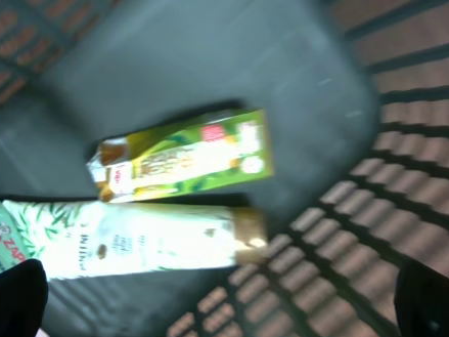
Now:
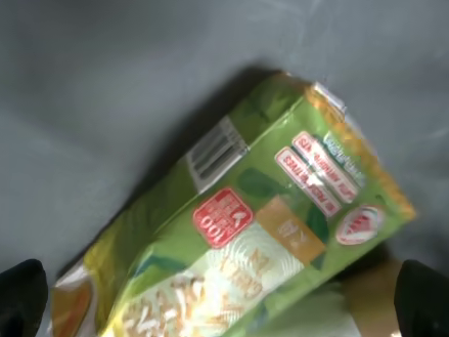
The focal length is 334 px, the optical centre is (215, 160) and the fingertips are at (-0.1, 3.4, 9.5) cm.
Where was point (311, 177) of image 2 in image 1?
[245, 136]
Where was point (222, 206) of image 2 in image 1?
[215, 129]
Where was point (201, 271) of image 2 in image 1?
[194, 150]
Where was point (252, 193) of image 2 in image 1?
[223, 131]
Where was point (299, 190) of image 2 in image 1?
[241, 138]
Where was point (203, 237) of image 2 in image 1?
[200, 138]
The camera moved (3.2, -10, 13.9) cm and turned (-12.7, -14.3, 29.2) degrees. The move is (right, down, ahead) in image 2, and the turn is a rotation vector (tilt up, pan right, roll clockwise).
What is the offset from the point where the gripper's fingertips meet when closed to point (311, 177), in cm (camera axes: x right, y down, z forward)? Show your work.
Same point in image 1: (245, 136)
Lens distortion: small
Corrected for the turn = (245, 136) rotated by (12.7, 14.3, -29.2) degrees = (295, 24)
Disparity in y = 24 - 177 = -153 px
Pixels from centre = 24 - 160 = -136 px
Depth = (focal length * move down - pixels from centre * move ahead) / disparity = (334 * (-10) - (-136) * 13.9) / (-153) = (-3340 - (-1890.4)) / (-153) = -1449.6 / (-153) = 9.5 cm
Right of the camera = (x - centre x) * depth / focal length = (311 - 215) * 9.5 / 334 = 2.7 cm
Down from the camera = (y - centre y) * depth / focal length = (177 - 160) * 9.5 / 334 = 0.5 cm
From the fingertips = (right, down, depth) - fingertips = (2.7, 0.5, 9.5) - (-0.1, 3.4, 9.5) = (2.8, -2.9, 0.0) cm
Would closing now pinch that exact spot? no
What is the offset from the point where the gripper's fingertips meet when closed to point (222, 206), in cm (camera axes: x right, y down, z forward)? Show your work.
Same point in image 1: (215, 129)
Lens distortion: small
Corrected for the turn = (215, 129) rotated by (12.7, 14.3, -29.2) degrees = (263, 35)
Disparity in y = 35 - 206 = -171 px
Pixels from centre = 35 - 160 = -125 px
Depth = (focal length * move down - pixels from centre * move ahead) / disparity = (334 * (-10) - (-125) * 13.9) / (-171) = (-3340 - (-1737.5)) / (-171) = -1602.5 / (-171) = 9.4 cm
Right of the camera = (x - centre x) * depth / focal length = (222 - 215) * 9.4 / 334 = 0.2 cm
Down from the camera = (y - centre y) * depth / focal length = (206 - 160) * 9.4 / 334 = 1.3 cm
From the fingertips = (right, down, depth) - fingertips = (0.2, 1.3, 9.4) - (-0.1, 3.4, 9.5) = (0.3, -2.1, -0.1) cm
Would closing now pinch that exact spot? no
